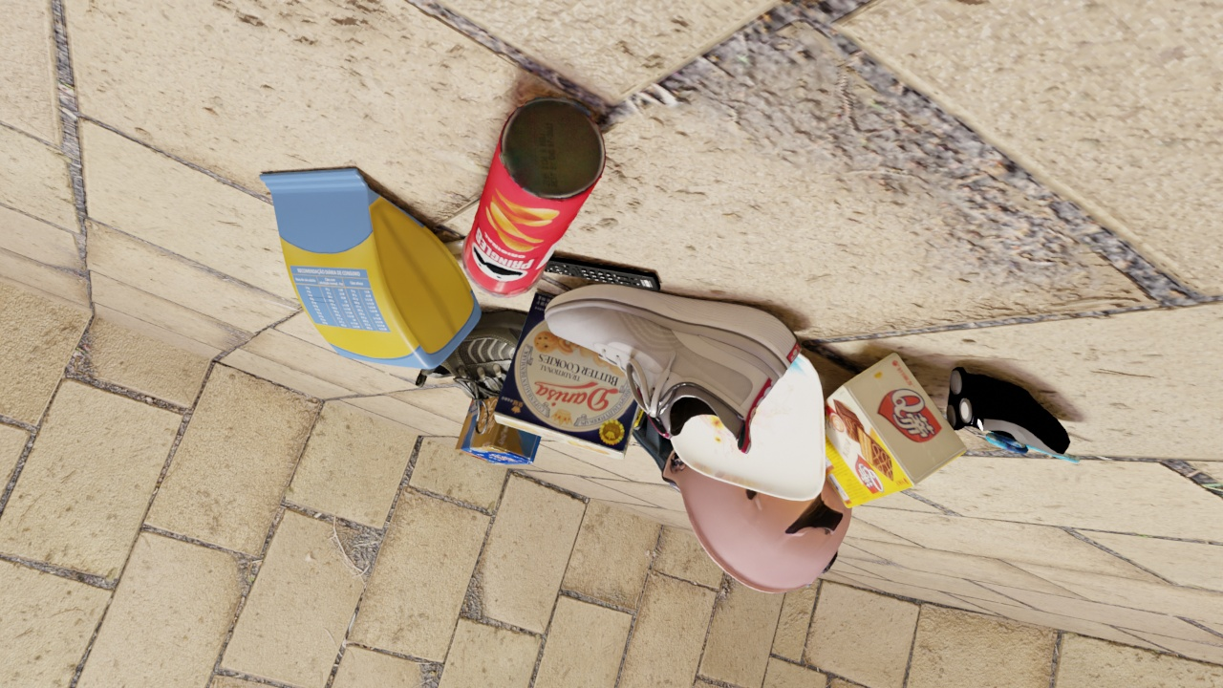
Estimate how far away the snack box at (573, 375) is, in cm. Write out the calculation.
Edges: (509, 366), (641, 413)
Physical span parallel to the image plane ~ 14.9 cm
Apparent span = sqrt((641 - 509)**2 + (413 - 366)**2) = 140 px
Focal length ~ 880 px
Distance = focal length * physical span / apparent span = 880 * 14.9 / 140 = 93.7 cm
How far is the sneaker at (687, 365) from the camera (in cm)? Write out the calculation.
Edges: (544, 310), (796, 359)
Physical span parallel to the image plane ~ 24.5 cm
Apparent span = sqrt((796 - 544)**2 + (359 - 310)**2) = 257 px
Distance = focal length * physical span / apparent span = 880 * 24.5 / 257 = 83.9 cm
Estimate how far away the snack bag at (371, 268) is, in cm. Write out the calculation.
Edges: (262, 173), (446, 358)
Physical span parallel to the image plane ~ 25.7 cm
Apparent span = sqrt((446 - 262)**2 + (358 - 173)**2) = 261 px
Distance = focal length * physical span / apparent span = 880 * 25.7 / 261 = 86.7 cm
